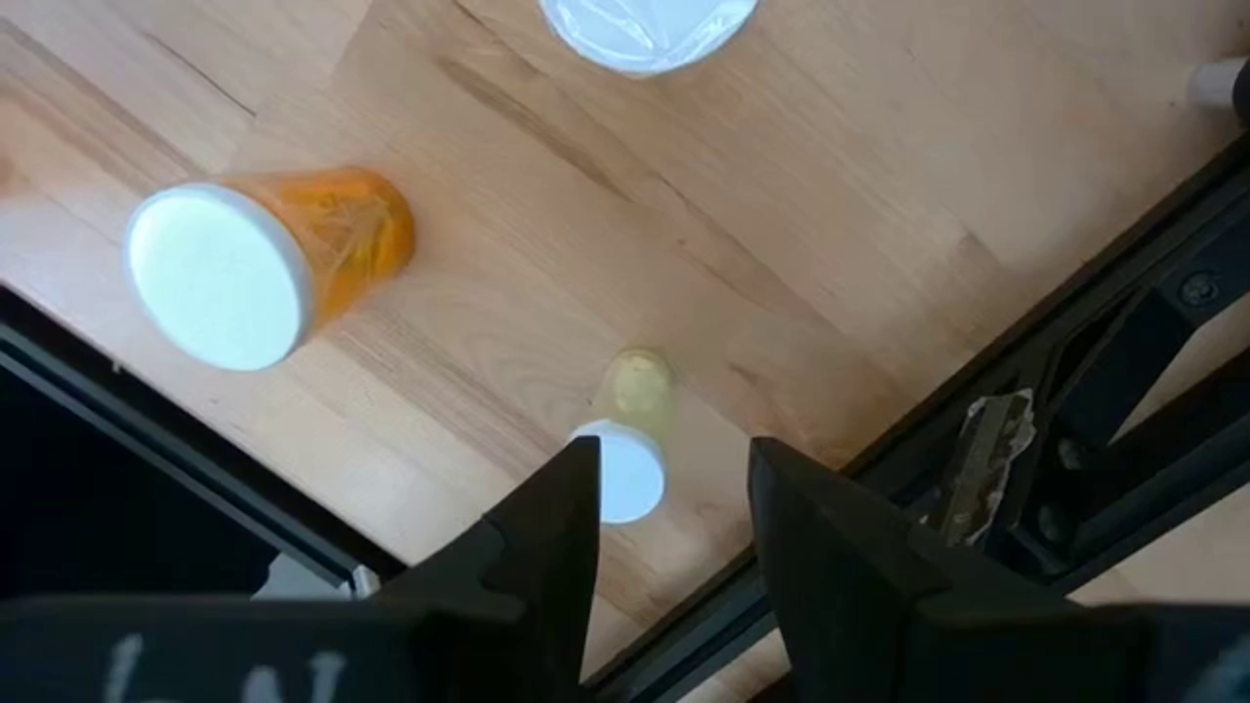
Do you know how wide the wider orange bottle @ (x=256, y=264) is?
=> 43 mm
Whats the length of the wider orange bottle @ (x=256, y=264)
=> 75 mm
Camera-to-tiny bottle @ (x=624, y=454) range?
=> 151 mm
